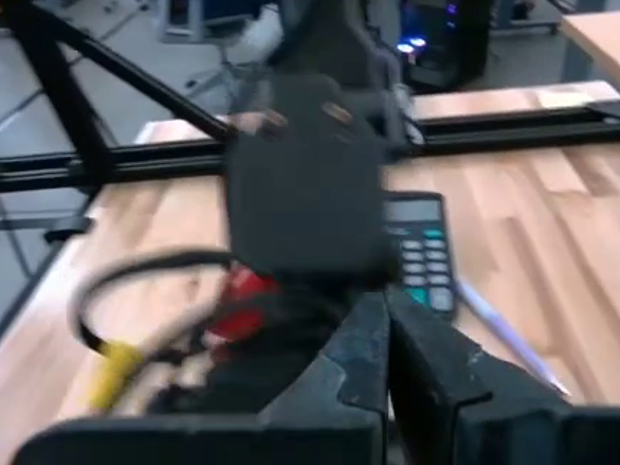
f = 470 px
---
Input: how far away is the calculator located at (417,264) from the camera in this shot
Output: 44.2cm.
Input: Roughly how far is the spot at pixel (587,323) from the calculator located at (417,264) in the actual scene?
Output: 15.5cm.
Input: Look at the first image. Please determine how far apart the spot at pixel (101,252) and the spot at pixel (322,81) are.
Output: 47.3cm.
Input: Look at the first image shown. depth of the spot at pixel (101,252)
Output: 56.9cm.
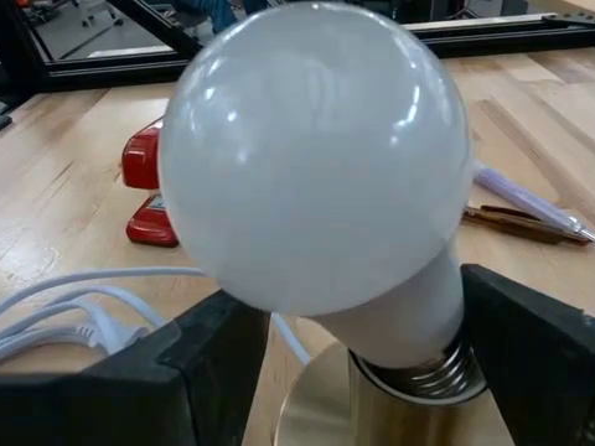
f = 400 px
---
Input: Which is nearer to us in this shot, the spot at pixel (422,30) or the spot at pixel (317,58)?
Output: The spot at pixel (317,58).
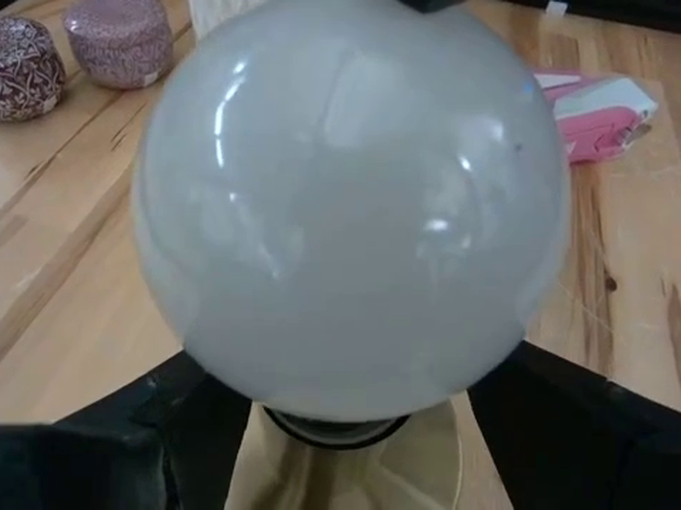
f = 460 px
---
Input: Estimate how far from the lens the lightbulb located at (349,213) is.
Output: 5.9cm.
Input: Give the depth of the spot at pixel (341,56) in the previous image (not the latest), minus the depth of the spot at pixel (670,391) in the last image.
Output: -14.3cm.
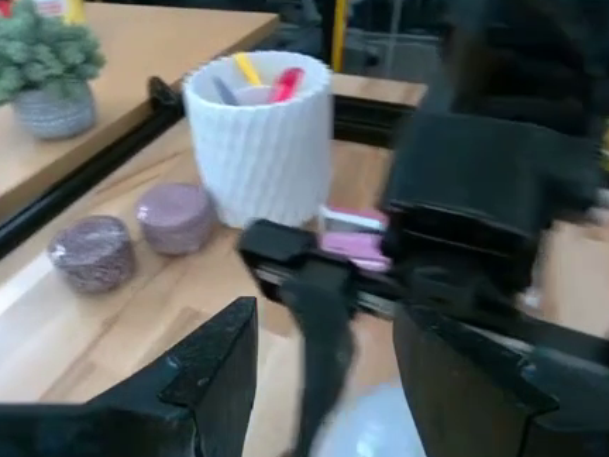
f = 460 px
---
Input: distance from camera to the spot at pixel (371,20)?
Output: 306.6cm.
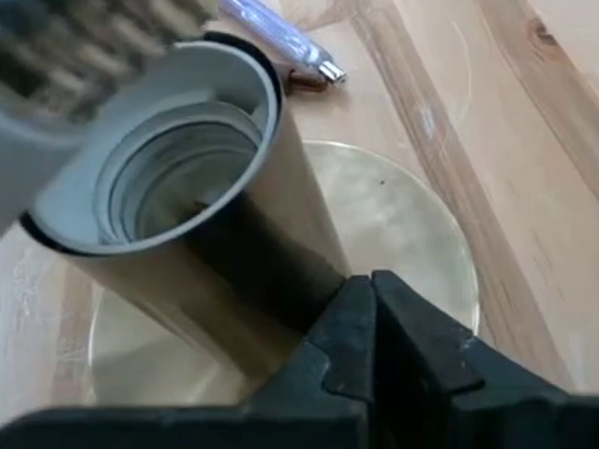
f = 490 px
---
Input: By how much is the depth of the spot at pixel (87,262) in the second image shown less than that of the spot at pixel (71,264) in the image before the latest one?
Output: 6.0cm.
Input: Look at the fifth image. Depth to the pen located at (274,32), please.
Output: 18.6cm.
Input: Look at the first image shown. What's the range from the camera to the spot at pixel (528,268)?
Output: 44.6cm.
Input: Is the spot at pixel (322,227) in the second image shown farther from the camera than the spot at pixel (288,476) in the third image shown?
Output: No.
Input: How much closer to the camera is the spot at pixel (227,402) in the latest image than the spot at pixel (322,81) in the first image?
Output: 4.8cm.
